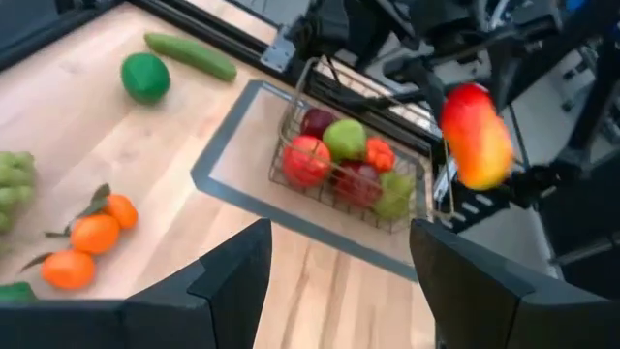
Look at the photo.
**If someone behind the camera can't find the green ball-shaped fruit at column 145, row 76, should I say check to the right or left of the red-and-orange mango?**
left

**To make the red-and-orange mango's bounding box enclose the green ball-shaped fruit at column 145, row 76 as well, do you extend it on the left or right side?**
left

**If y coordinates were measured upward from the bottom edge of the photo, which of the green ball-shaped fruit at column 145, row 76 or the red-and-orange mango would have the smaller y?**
the red-and-orange mango

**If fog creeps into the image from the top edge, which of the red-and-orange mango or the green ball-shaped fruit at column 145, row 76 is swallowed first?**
the green ball-shaped fruit

